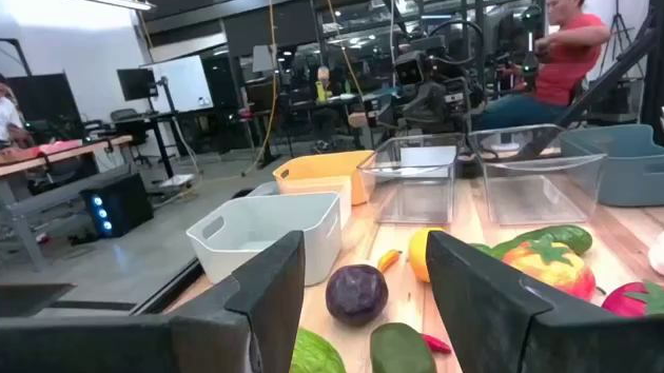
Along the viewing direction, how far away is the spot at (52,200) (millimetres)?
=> 2866 millimetres.
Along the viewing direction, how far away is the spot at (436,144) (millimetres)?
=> 701 millimetres.
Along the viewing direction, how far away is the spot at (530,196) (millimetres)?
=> 459 millimetres.
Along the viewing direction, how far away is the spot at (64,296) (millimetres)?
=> 2311 millimetres.
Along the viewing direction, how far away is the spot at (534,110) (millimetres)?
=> 2074 millimetres.
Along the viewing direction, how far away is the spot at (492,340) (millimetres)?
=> 69 millimetres.
